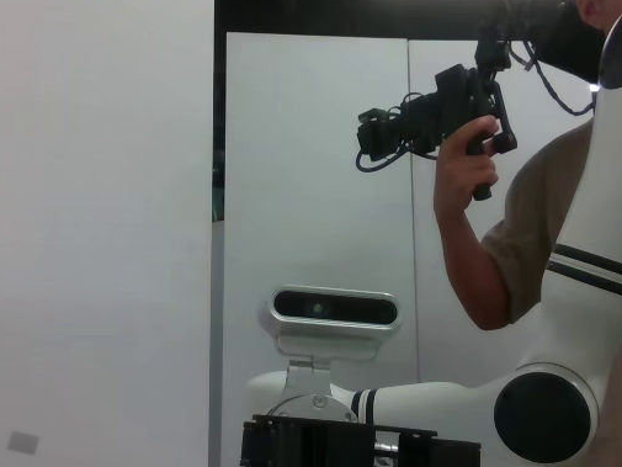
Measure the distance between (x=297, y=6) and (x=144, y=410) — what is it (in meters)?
4.981

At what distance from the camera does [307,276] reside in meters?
1.525

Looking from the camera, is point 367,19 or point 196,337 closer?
point 196,337

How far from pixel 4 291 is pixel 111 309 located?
117 mm

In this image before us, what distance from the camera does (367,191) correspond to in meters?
1.602

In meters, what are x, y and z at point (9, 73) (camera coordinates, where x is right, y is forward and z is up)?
(-0.352, 0.871, 0.187)

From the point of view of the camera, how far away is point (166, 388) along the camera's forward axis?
833 mm

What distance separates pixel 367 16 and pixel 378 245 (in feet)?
13.745

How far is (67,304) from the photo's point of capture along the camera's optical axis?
2.712ft

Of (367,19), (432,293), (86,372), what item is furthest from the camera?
(367,19)

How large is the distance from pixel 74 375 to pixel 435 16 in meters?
5.048

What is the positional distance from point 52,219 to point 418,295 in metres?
0.896

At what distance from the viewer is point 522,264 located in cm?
103.5

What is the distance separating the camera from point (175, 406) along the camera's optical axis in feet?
2.727

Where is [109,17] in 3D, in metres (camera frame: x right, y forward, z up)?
(-0.246, 0.917, 0.263)

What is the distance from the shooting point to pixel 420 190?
1630 millimetres

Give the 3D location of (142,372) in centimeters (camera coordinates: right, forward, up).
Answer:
(-18.9, 83.0, -15.6)

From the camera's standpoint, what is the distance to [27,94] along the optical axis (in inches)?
34.25

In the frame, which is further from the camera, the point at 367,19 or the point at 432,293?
the point at 367,19

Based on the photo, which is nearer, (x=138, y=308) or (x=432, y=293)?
(x=138, y=308)

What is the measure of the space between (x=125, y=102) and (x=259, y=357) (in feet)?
2.318

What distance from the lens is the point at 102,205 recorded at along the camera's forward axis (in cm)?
86.1

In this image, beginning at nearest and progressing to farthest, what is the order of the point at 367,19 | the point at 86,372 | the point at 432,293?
the point at 86,372
the point at 432,293
the point at 367,19
